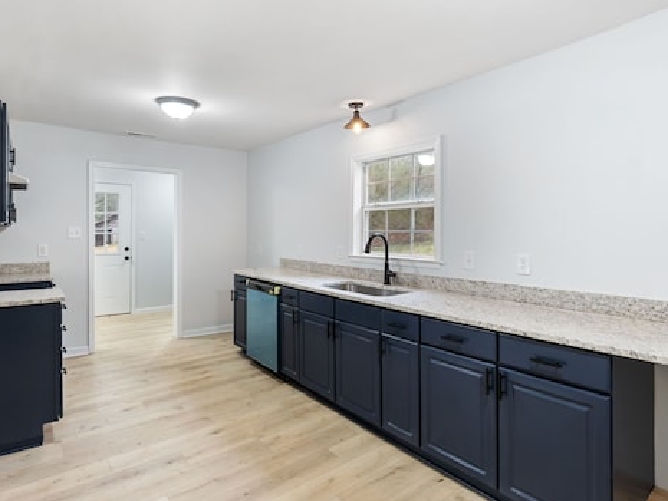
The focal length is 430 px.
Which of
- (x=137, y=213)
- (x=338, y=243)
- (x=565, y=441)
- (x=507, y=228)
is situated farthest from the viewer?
(x=137, y=213)

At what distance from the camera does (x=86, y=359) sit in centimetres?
414

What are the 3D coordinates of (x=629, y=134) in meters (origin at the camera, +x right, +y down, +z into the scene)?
(1.44, -0.57, 2.21)

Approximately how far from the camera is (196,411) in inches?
119

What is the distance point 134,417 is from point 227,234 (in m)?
2.79

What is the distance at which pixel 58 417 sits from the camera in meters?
2.54

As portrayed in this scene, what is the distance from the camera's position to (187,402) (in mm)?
3168

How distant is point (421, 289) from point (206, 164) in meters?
3.20

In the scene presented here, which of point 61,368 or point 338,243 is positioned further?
point 338,243

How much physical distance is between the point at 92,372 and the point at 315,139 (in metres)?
3.02

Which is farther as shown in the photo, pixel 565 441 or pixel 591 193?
pixel 591 193

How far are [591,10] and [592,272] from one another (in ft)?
4.14

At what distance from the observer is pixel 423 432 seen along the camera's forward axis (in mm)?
2430

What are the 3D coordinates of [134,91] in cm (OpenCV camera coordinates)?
(-146, -116, 306)

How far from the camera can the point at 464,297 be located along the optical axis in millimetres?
2808

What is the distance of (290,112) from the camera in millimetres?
3700

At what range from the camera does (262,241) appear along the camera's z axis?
17.0ft

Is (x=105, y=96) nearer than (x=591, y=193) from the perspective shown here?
No

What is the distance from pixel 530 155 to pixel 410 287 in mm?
1201

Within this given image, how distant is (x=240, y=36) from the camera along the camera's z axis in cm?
226

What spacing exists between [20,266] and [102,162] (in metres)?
1.29

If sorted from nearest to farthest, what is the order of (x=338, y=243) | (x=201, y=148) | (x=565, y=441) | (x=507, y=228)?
1. (x=565, y=441)
2. (x=507, y=228)
3. (x=338, y=243)
4. (x=201, y=148)

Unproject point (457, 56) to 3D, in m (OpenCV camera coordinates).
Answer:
(0.71, -1.13, 2.57)
